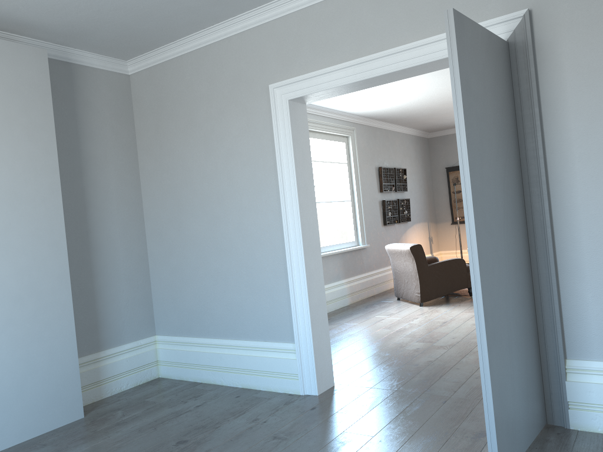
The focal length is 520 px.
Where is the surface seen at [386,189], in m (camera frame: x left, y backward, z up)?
(-1.40, -8.60, 0.54)

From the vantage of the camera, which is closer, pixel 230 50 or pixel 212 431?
pixel 212 431

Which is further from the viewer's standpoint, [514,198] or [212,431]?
[212,431]

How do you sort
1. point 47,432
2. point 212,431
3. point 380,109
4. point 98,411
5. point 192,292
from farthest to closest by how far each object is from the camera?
point 380,109 > point 192,292 > point 98,411 > point 47,432 > point 212,431

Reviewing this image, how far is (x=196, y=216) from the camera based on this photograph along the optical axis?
4217mm

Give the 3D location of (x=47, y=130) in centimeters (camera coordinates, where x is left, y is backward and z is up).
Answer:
(176, -363, 64)

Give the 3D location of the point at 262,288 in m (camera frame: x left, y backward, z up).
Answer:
(0.29, -3.87, -0.49)

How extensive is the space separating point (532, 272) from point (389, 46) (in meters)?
1.57

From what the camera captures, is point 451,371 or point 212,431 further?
point 451,371

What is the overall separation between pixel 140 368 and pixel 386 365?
6.68 feet

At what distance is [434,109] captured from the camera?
806 centimetres

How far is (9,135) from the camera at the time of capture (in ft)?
11.2

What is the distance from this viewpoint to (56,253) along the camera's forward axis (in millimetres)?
3604

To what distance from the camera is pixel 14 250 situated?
3.37m

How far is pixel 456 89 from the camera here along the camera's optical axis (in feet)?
7.42

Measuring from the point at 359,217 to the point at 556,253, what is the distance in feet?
16.8

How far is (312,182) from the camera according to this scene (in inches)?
150

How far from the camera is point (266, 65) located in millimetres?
3737

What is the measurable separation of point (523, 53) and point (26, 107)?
3121 mm

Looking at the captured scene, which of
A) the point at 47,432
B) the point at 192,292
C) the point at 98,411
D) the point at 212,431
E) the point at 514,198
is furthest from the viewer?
the point at 192,292

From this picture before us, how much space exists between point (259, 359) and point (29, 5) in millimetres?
2826

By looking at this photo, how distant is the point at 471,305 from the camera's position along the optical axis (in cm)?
637

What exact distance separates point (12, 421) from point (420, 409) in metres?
2.54
